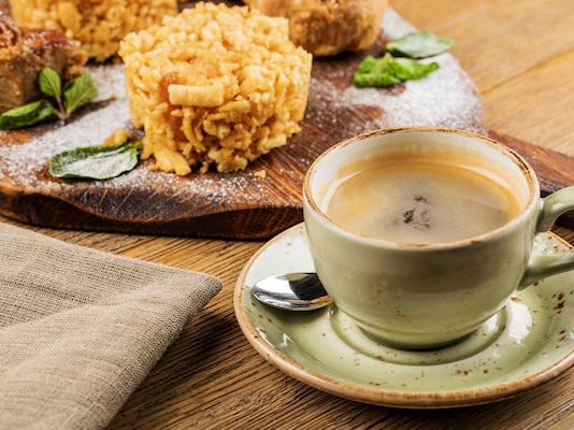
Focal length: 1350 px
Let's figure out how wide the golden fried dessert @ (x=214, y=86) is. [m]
0.085 m.

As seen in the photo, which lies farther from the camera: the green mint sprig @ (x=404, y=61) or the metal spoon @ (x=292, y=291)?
The green mint sprig.

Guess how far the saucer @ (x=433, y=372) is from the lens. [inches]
20.1 in.

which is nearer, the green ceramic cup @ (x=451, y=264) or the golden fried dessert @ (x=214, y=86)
The green ceramic cup.

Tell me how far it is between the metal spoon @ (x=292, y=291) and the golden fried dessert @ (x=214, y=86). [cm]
13.8 cm.

